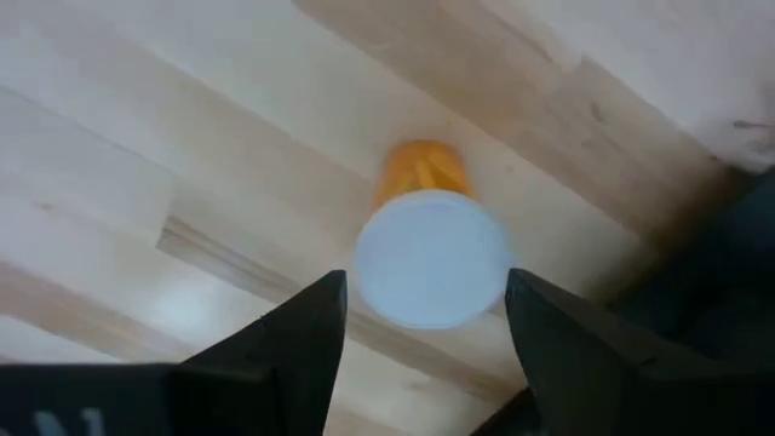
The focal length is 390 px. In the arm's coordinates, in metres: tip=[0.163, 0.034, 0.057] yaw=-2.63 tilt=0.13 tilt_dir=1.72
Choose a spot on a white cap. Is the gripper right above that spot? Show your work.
White cap: pixel (434, 258)
Going straight down, the gripper lands at: (428, 279)
Offset right in the image ≈ 0.001 m
Offset up in the image ≈ 0.006 m
Image right, in the arm's axes = (cos(yaw), sin(yaw)) = (cos(-2.63), sin(-2.63)) = (-0.872, -0.490)
Image up, in the arm's axes = (-sin(yaw), cos(yaw)) = (0.490, -0.872)
Move = offset right × image right + offset up × image up = 0.001 × (-0.872, -0.490) + 0.006 × (0.490, -0.872) = (0.002, -0.006) m
Target = tip + move = (0.163, 0.034) + (0.002, -0.006) = (0.165, 0.028) m
Distance to move = √(0.002² + (-0.006)²) = 0.006 m
Lined up (within 0.02 m)? 0.006 < 0.02, so yes
